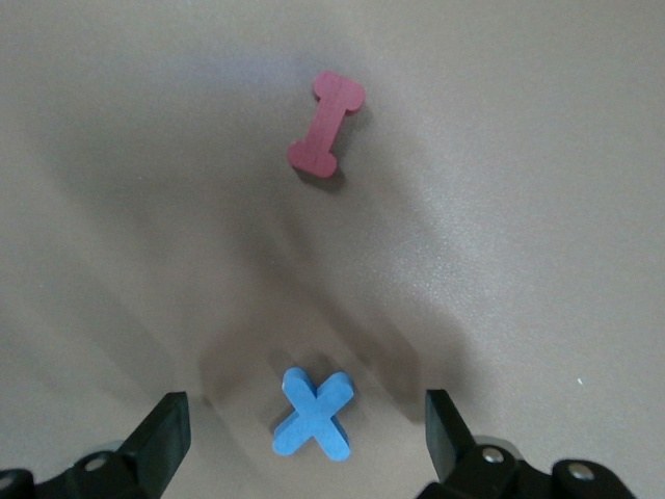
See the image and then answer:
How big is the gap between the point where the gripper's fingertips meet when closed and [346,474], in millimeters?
32

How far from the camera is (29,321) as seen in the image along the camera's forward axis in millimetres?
145

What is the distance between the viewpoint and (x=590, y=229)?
0.14 m

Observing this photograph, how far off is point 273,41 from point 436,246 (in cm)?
8.9

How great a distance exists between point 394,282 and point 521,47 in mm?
89

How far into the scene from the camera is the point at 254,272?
14.3 centimetres

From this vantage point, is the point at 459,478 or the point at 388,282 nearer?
the point at 459,478

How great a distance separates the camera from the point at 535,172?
5.44 inches

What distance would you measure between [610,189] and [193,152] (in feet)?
0.47

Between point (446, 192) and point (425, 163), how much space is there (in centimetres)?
1.2

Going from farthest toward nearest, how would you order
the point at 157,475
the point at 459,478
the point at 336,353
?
the point at 336,353 > the point at 157,475 > the point at 459,478

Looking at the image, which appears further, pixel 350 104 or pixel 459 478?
pixel 350 104

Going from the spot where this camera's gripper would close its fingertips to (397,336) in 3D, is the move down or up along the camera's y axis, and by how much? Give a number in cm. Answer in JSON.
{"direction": "up", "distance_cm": 2.9}

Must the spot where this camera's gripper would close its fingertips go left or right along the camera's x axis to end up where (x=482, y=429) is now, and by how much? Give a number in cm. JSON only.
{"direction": "right", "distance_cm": 6.7}

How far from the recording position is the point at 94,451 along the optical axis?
0.15 m

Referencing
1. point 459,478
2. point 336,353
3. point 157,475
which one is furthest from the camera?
point 336,353

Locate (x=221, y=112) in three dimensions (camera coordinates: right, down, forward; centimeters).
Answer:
(-3.8, -4.7, 13.5)

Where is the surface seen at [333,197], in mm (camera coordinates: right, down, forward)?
(-1, -19, 139)

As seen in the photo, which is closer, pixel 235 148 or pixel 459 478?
pixel 459 478

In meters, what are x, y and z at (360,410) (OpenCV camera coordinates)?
(0.009, 0.060, 0.151)

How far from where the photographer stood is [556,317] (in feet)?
0.48

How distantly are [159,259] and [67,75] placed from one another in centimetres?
6.8

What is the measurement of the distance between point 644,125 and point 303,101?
0.12 meters

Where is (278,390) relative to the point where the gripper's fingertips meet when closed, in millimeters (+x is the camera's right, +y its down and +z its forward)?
(-10, -8, -14)

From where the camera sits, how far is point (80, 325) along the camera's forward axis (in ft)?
0.48

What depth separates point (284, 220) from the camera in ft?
0.46

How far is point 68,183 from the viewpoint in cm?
13.8
